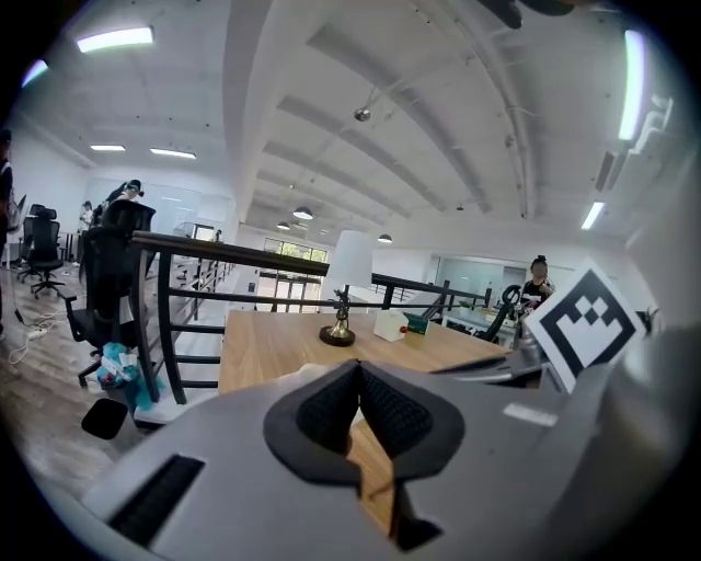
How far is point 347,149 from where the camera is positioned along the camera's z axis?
3.219m

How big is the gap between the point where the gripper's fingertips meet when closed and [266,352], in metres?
0.400

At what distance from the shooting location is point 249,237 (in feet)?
18.245

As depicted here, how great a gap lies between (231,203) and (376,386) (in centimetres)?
609.5

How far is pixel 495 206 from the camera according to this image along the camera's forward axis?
3.656 metres

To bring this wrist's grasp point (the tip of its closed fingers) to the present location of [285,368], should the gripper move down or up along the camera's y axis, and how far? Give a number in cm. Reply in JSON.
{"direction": "down", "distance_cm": 15.8}

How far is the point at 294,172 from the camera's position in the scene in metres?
4.212

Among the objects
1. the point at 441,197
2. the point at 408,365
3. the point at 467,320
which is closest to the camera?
the point at 408,365

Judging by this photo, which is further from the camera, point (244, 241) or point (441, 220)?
point (244, 241)

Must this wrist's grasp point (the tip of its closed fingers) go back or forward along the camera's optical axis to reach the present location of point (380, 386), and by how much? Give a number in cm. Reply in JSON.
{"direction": "back", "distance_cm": 2.8}

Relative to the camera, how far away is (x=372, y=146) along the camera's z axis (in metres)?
3.043

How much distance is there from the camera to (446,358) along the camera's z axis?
0.552 meters

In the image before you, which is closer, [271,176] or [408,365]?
[408,365]

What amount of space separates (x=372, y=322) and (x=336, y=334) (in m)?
0.350

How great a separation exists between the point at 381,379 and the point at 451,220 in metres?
5.973

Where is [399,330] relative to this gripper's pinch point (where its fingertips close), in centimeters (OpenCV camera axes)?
(19.0, 16.0, 56.2)

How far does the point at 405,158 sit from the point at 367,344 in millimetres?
4142

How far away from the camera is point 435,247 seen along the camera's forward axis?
196.66 inches

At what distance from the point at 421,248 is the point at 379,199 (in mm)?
2116

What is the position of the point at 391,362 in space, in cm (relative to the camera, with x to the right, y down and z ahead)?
(12.4, 26.0, 48.6)

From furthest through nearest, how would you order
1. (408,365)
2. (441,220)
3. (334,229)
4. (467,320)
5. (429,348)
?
(334,229), (441,220), (467,320), (429,348), (408,365)

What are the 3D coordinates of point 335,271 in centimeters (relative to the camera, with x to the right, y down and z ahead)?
(-5.4, -2.9, 53.0)

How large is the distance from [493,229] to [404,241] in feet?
9.516

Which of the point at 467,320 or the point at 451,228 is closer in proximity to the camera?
the point at 467,320

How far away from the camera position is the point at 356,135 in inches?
109.97

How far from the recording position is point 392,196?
16.240 feet

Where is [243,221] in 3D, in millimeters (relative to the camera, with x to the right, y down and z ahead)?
(-4053, -2179, 5358)
